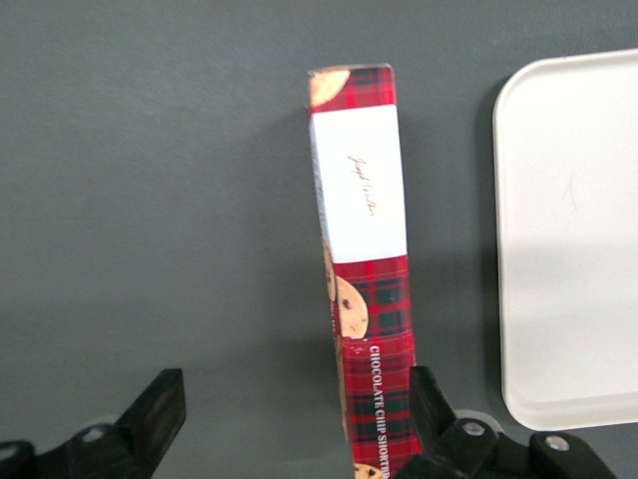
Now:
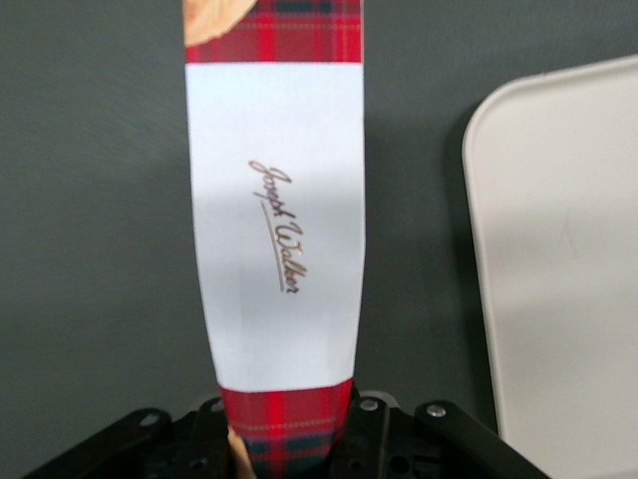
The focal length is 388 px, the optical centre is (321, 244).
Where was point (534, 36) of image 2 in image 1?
[558, 26]
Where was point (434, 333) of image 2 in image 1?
[457, 260]
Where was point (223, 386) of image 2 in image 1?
moved
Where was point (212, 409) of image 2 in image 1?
on the gripper
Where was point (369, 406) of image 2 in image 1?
on the gripper
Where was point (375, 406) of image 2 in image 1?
on the gripper
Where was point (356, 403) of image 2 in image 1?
on the gripper
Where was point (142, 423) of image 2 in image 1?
on the gripper
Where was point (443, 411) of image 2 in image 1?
on the gripper
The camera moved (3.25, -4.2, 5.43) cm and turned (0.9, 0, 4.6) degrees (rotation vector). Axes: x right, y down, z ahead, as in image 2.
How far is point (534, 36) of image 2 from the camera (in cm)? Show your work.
In image 1: (558, 26)
Lens distortion: small
With the camera's turn undone = (558, 26) rotated by (-0.9, 0, -4.6) degrees = (538, 16)
Parallax in y = 16 - 36 = -20 px
Pixels from centre = 16 - 244 = -228 px
Depth = (focal length * move down - pixels from centre * move ahead) / parallax = (388 * (-4.2) - (-228) * 5.43) / (-20) = (-1629.6 - (-1238.04)) / (-20) = -391.56 / (-20) = 19.6 cm
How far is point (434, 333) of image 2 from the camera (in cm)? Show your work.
In image 1: (457, 260)
Lens distortion: small
With the camera's turn undone = (457, 260) rotated by (-0.9, 0, -4.6) degrees = (458, 255)
Parallax in y = 255 - 333 = -78 px
Pixels from centre = 255 - 244 = 11 px
Depth = (focal length * move down - pixels from centre * move ahead) / parallax = (388 * (-4.2) - 11 * 5.43) / (-78) = (-1629.6 - 59.73) / (-78) = -1689.33 / (-78) = 21.7 cm
